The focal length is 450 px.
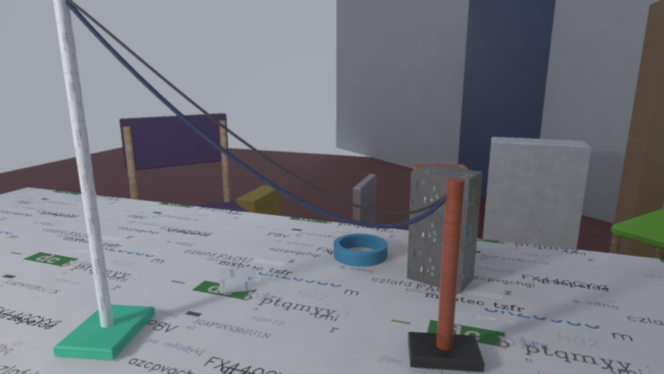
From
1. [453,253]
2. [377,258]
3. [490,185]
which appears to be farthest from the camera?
[490,185]

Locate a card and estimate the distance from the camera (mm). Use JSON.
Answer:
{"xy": [237, 280], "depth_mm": 719}

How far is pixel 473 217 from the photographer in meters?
0.673

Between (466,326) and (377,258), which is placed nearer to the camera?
(466,326)

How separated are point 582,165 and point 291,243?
76.53 inches

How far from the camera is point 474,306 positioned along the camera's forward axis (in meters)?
0.639

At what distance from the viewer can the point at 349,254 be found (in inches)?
30.19

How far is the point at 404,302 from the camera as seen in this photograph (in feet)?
2.137

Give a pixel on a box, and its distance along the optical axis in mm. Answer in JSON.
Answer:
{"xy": [432, 226], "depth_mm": 679}

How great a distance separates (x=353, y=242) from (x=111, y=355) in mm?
448

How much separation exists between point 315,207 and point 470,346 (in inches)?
9.49

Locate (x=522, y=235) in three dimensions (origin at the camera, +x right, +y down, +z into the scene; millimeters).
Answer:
(1024, 262, 2450)

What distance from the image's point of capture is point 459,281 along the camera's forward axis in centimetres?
67.2

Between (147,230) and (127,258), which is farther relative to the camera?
(147,230)

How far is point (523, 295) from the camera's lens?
67.0cm

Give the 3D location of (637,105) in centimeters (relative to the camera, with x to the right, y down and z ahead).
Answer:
(160.0, -42.9, 238.0)

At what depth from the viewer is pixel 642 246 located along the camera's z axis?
7.570ft

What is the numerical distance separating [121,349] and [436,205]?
15.85 inches

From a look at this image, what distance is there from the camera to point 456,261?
1.609 ft
